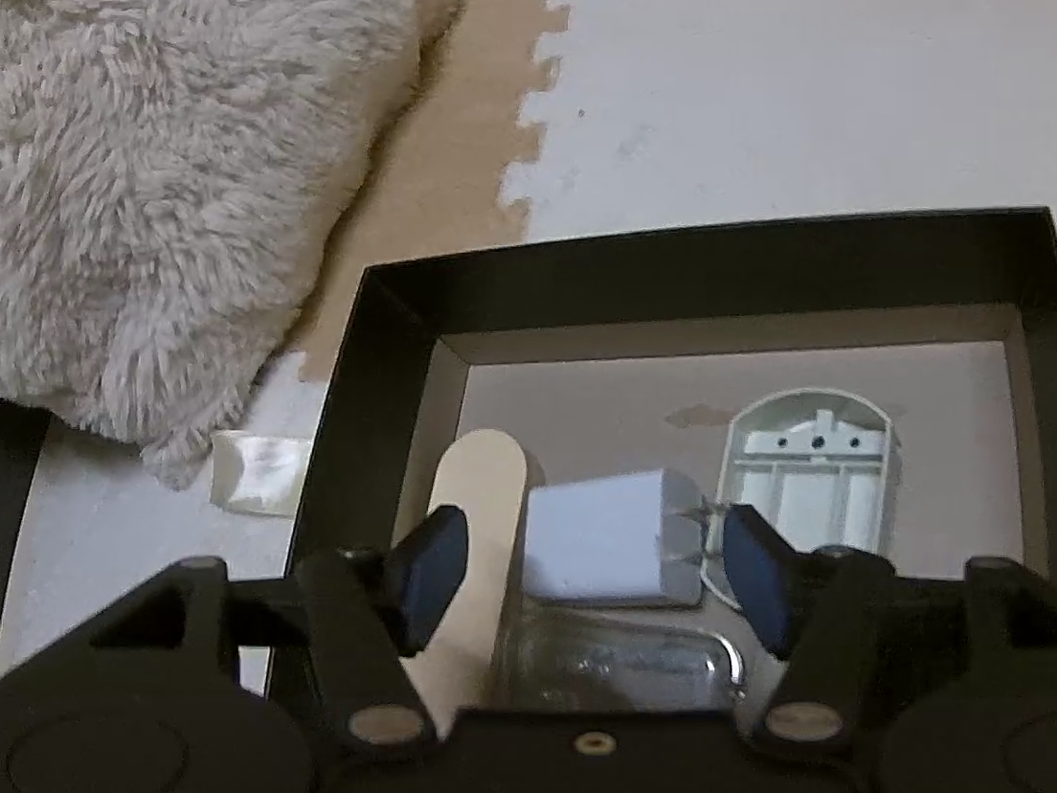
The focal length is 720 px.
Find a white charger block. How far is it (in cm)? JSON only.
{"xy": [606, 536], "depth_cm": 19.3}
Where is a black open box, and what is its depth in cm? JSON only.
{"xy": [683, 244], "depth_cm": 18.4}
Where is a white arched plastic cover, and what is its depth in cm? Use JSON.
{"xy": [812, 464], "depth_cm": 19.1}
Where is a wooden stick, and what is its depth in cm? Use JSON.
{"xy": [482, 474], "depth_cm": 22.6}
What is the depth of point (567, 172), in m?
0.299
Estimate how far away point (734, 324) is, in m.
0.214
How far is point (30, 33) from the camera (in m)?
0.190
